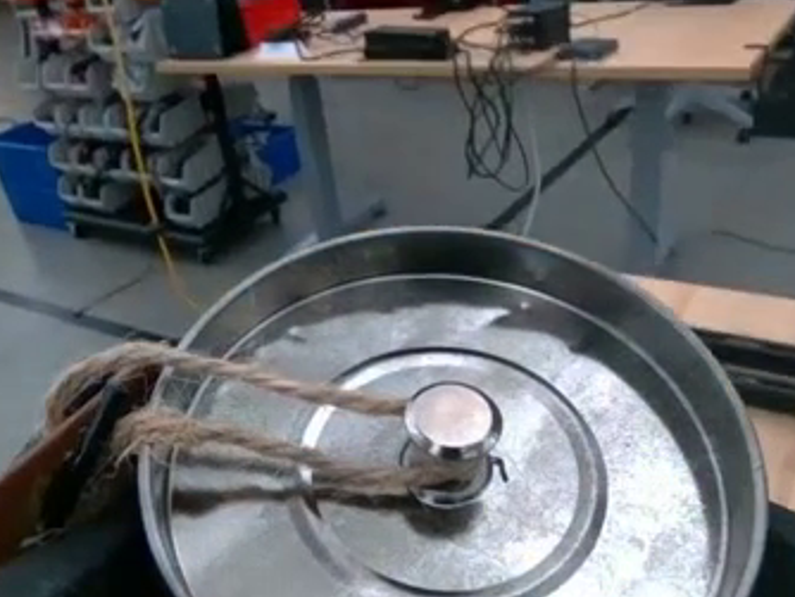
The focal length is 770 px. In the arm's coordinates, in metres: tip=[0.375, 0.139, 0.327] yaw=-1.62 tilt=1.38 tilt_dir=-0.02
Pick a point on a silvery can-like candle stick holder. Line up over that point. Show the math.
Silvery can-like candle stick holder: at (439, 529)
Spot straight below the gripper: (446, 526)
Error right in the image ≈ 0.000 m
Error up in the image ≈ -0.013 m
Image right, in the arm's axes = (cos(yaw), sin(yaw)) = (cos(-1.62), sin(-1.62)) = (-0.049, -0.999)
Image up, in the arm's axes = (-sin(yaw), cos(yaw)) = (0.999, -0.049)
Move = error right · image right + error up · image up = 0.000 · (-0.049, -0.999) + (-0.013) · (0.999, -0.049) = (-0.013, 0.001) m
New position = tip + move = (0.375, 0.139) + (-0.013, 0.001) = (0.362, 0.140) m
Length of the move = √((-0.013)² + 0.001²) = 0.013 m
Lined up to begin with (within 0.02 m)? 0.013 < 0.02, so yes
